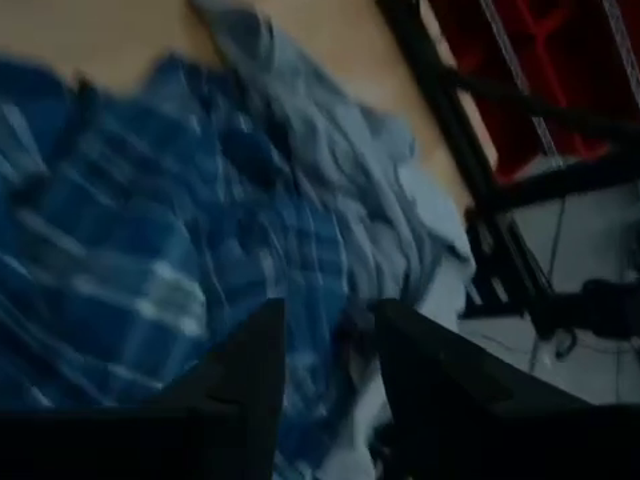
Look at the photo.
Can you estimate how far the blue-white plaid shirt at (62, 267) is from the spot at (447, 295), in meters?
It's about 0.267 m.
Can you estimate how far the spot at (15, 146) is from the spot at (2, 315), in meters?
It's about 0.078 m.
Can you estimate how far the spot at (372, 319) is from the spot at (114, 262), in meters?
It's about 0.209 m.
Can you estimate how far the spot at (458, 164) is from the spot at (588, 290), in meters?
It's about 0.318 m.
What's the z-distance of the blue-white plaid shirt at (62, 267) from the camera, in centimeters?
About 17.2 cm from the camera.
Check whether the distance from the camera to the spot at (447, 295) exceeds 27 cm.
Yes
